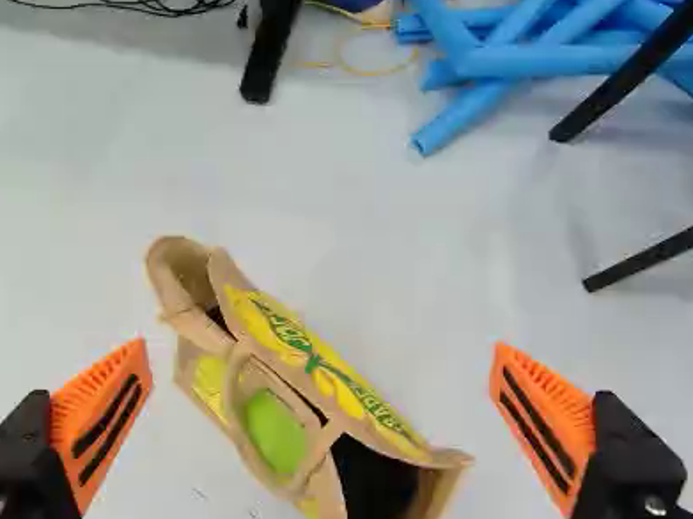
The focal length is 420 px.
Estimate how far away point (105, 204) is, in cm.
89.4
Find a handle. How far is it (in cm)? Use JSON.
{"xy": [318, 436], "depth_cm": 47.3}
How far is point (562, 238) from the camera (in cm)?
88.3
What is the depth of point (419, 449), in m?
0.493
